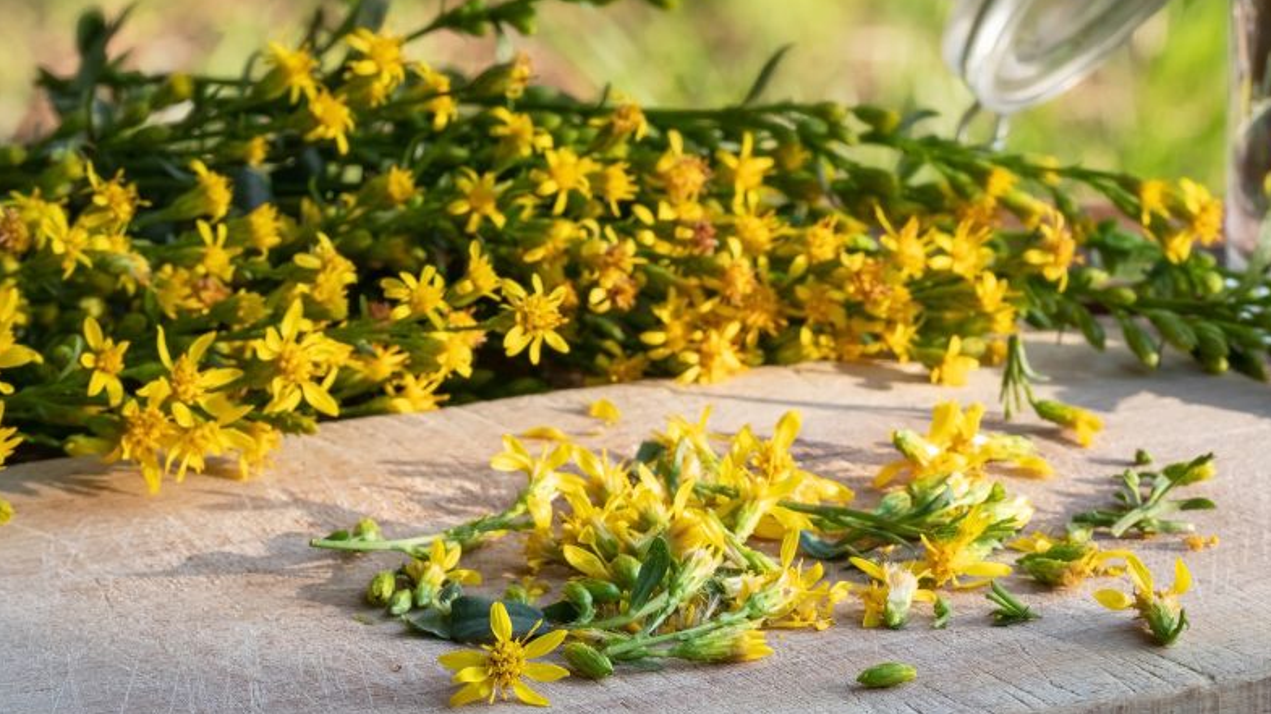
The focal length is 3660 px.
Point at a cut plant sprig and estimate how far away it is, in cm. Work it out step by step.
Position in the image: (1153, 497)
Endpoints: (1079, 527), (1215, 471)
Size in pixels = sqrt((1215 - 1079)^2 + (527 - 471)^2) = 147 px
Real size: about 2.4 cm
Depth = focal length * real size / size in pixels = 3660 * 2.4 / 147 = 59.8 cm
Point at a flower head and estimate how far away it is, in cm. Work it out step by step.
Position in the image: (504, 666)
Endpoints: (450, 679), (562, 641)
Size in pixels = sqrt((562 - 450)^2 + (679 - 641)^2) = 118 px
Real size: about 1.7 cm
Depth = focal length * real size / size in pixels = 3660 * 1.7 / 118 = 52.7 cm
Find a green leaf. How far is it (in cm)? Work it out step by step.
Position in the image: (473, 619)
Endpoints: (405, 620), (549, 619)
Size in pixels = sqrt((549 - 405)^2 + (620 - 619)^2) = 144 px
Real size: about 2.2 cm
Depth = focal length * real size / size in pixels = 3660 * 2.2 / 144 = 55.9 cm
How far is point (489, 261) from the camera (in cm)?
62.4
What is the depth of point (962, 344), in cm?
66.4
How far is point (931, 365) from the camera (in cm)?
66.0
